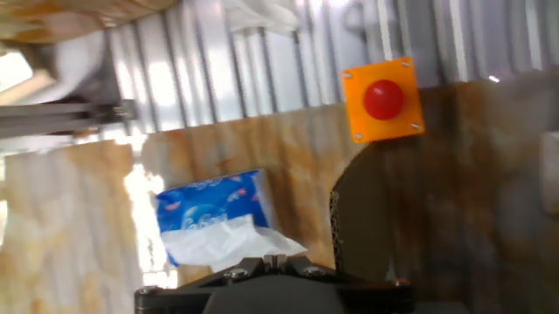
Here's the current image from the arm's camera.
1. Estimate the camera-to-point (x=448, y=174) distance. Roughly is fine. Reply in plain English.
0.46 m.
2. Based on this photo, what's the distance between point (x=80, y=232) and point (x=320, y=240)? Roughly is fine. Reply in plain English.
About 0.33 m apart.
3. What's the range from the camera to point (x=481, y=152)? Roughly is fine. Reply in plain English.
Depth: 0.46 m.
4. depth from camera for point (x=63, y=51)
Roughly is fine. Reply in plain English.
0.51 m from the camera.
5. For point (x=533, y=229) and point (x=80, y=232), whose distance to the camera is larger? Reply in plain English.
I'd go with point (x=80, y=232).
